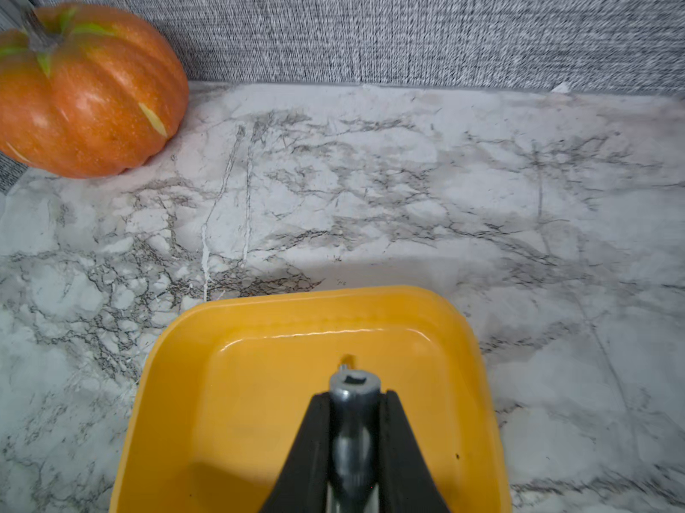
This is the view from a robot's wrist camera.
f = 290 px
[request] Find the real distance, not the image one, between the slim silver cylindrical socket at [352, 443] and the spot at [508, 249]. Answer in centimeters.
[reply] 26.8 cm
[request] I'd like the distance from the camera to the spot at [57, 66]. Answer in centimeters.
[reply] 31.6 cm
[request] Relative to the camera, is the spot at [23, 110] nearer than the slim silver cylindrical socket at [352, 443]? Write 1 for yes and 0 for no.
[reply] 0
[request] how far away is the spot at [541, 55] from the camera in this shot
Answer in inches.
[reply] 13.1 in
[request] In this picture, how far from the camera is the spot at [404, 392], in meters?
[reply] 0.240 m
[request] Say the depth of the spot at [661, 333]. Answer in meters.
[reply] 0.230 m
